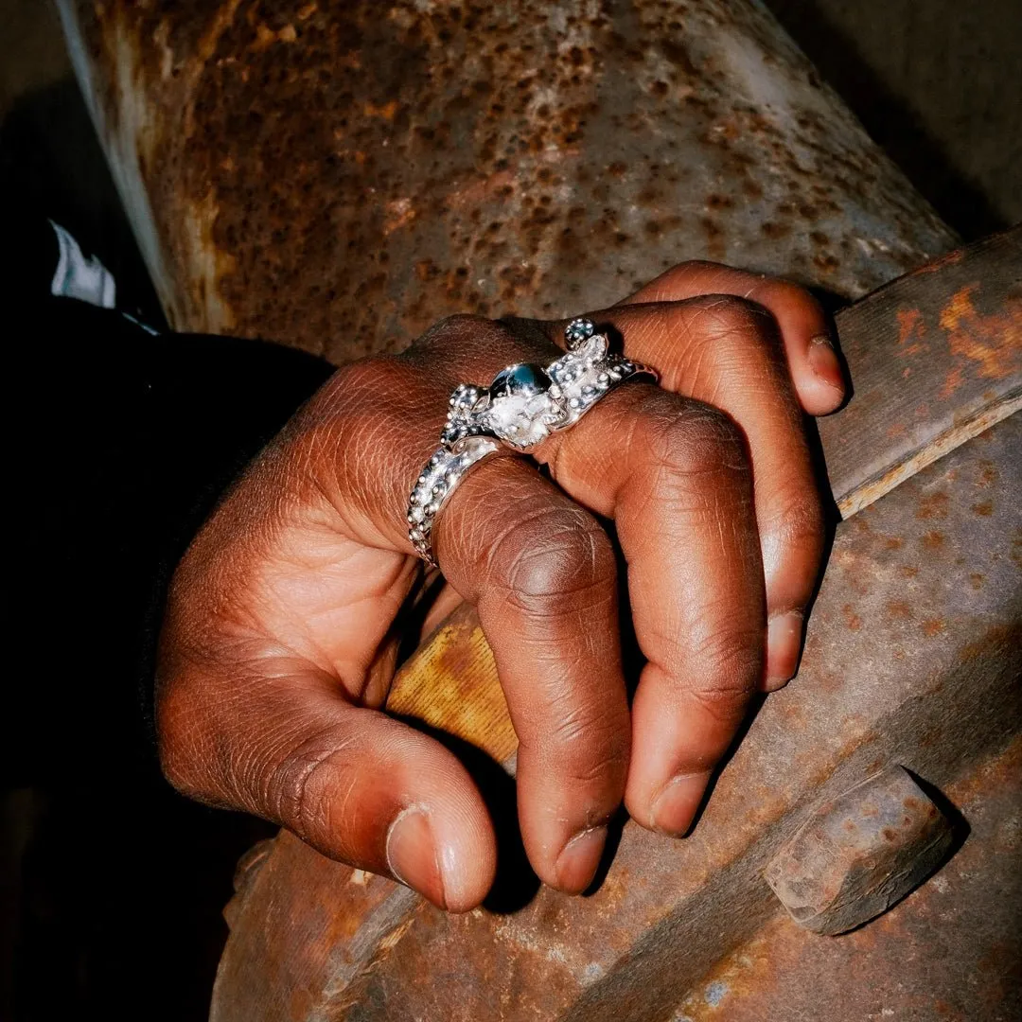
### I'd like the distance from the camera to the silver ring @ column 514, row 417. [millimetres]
230 millimeters.

